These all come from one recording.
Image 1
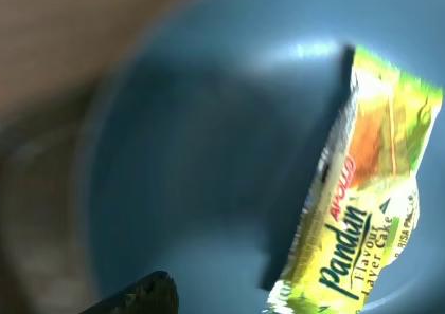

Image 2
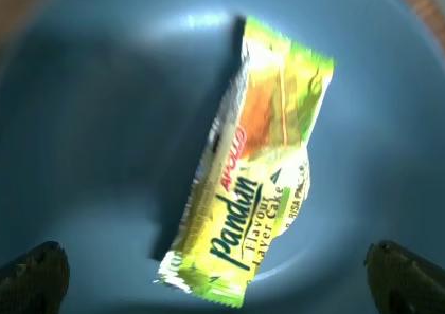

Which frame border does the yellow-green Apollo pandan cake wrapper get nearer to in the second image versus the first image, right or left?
Left
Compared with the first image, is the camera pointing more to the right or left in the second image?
Right
